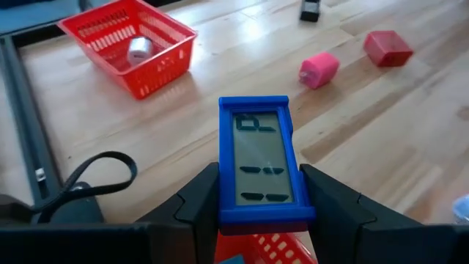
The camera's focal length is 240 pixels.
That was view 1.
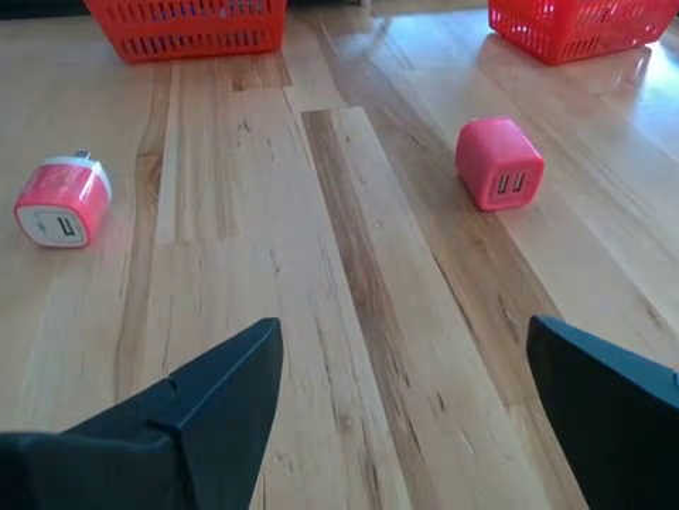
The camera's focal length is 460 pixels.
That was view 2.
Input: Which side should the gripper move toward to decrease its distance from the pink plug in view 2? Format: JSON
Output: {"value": "left"}
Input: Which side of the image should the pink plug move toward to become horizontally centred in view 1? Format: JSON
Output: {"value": "left"}
